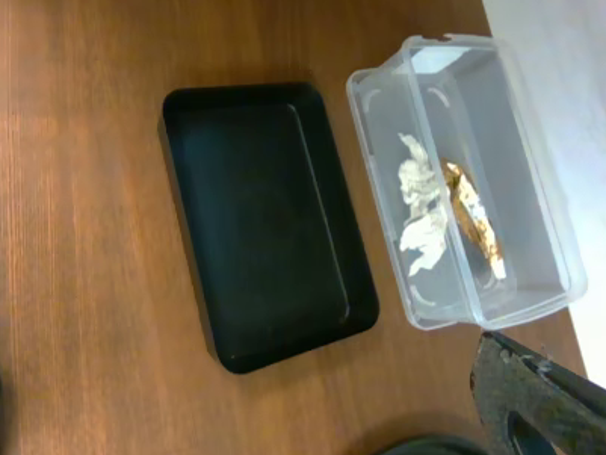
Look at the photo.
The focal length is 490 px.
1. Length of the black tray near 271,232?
284 mm
